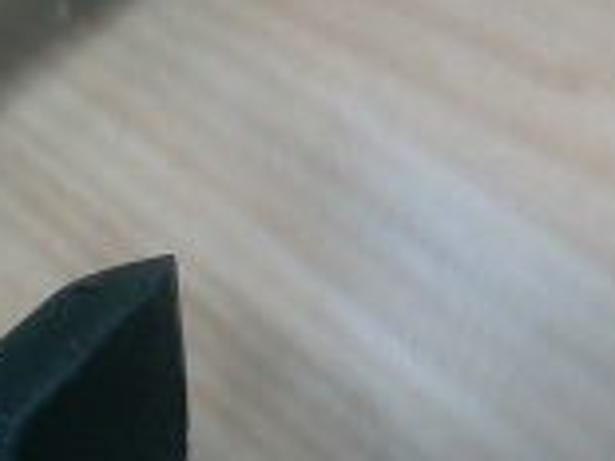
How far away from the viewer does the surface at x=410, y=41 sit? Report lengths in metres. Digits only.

0.160

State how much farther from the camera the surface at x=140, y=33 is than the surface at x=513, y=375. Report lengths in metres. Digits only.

0.048

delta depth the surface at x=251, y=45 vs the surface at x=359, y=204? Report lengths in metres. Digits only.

0.023

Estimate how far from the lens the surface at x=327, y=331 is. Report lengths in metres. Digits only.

0.129

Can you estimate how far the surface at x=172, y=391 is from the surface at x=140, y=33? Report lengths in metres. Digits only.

0.096

